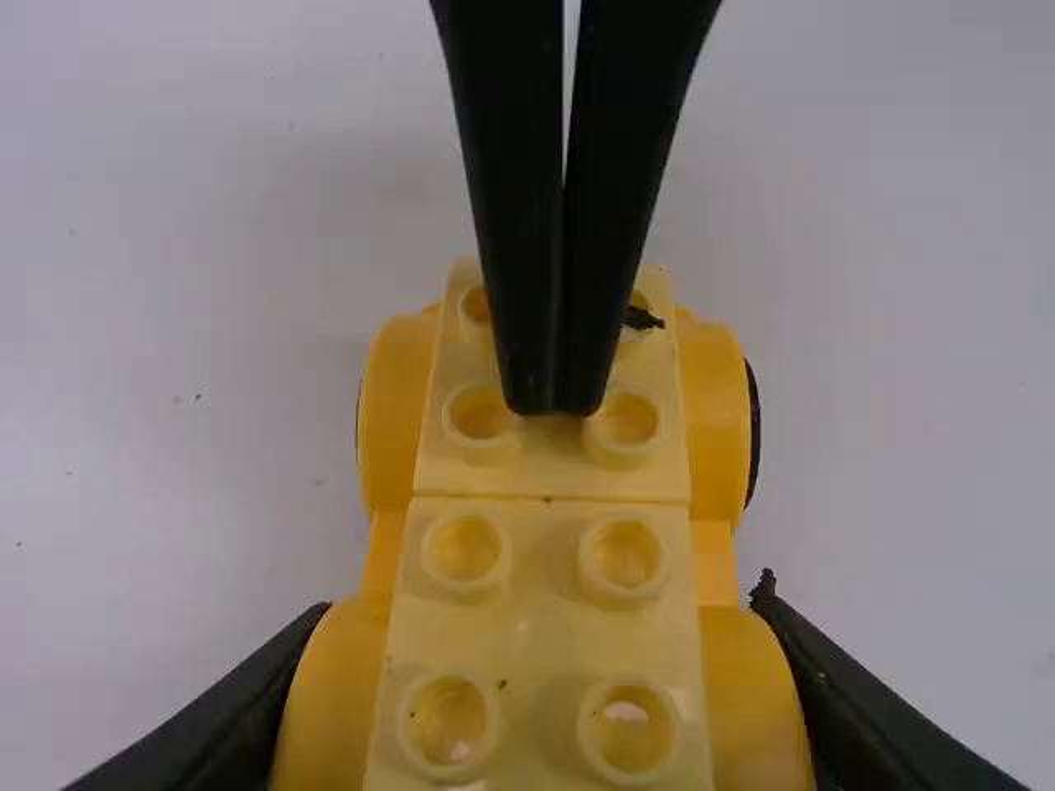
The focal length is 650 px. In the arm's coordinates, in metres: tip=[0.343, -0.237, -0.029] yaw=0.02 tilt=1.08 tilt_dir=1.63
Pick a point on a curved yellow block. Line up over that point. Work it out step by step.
Curved yellow block: pixel (760, 745)
Where the gripper would land: (544, 635)
Offset right in the image: about 0.022 m
Offset up in the image: about -0.019 m
Image right, in the arm's axes = (cos(yaw), sin(yaw)) = (cos(0.02), sin(0.02)) = (1.000, 0.020)
Image up, in the arm's axes = (-sin(yaw), cos(yaw)) = (-0.020, 1.000)
Move = offset right * image right + offset up * image up = 0.022 * (1.000, 0.020) + (-0.019) * (-0.020, 1.000) = (0.022, -0.019) m
New position = tip + move = (0.343, -0.237) + (0.022, -0.019) = (0.365, -0.256) m
Distance to move = sqrt(0.022^2 + (-0.019)^2) = 0.029 m
Already lined up (within 0.02 m)? 0.029 >= 0.02, so no
